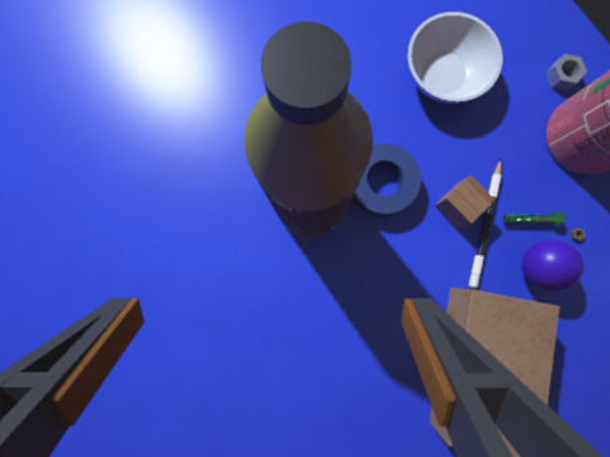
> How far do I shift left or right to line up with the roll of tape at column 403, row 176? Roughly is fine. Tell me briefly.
It's 4 inches right.
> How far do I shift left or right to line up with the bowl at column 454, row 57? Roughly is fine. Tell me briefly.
It's 6 inches right.
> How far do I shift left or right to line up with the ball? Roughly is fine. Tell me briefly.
It's 8 inches right.
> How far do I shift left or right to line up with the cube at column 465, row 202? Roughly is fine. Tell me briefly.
It's 5 inches right.
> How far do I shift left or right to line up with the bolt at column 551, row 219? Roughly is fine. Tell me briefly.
It's 9 inches right.
